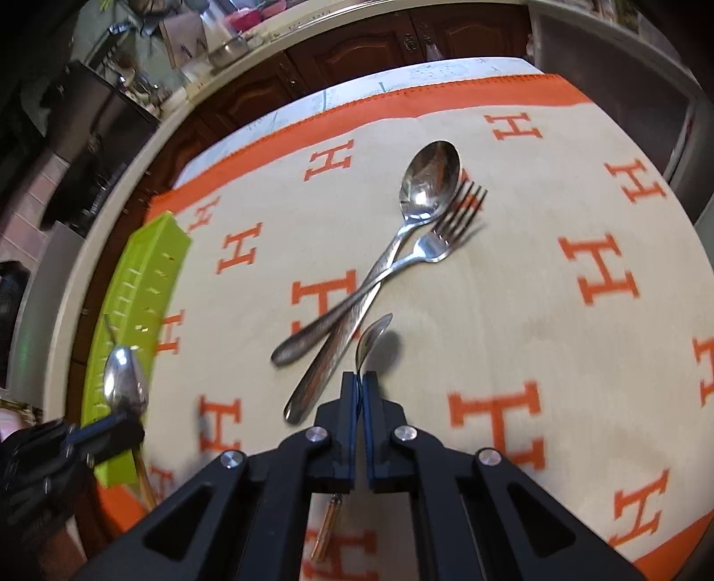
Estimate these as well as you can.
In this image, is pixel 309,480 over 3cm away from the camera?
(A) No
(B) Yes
(B) Yes
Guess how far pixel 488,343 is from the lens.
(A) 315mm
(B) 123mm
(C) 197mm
(B) 123mm
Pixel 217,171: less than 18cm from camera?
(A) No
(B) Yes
(A) No
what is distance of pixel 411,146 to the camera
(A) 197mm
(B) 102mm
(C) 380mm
(A) 197mm
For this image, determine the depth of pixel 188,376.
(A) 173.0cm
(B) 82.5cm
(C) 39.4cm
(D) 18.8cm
(D) 18.8cm
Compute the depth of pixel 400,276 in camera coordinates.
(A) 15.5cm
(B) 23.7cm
(A) 15.5cm
